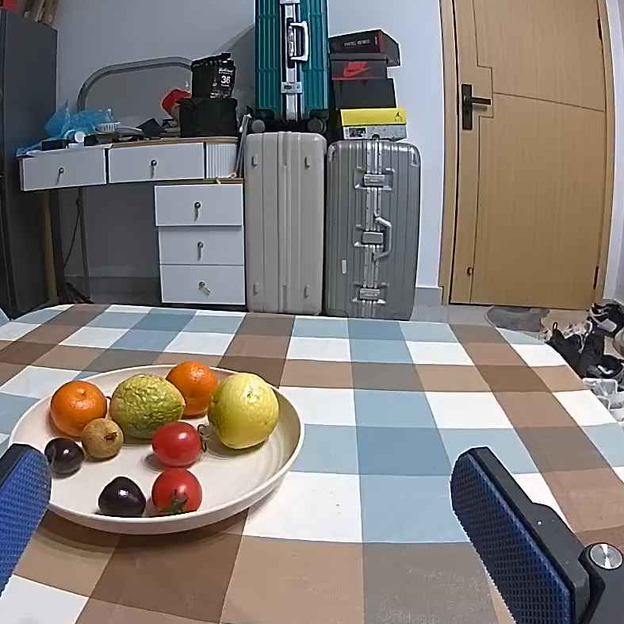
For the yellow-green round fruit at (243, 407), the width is 4.7 cm.
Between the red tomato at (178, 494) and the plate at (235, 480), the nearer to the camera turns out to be the red tomato.
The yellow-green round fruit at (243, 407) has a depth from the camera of 31.1 cm.
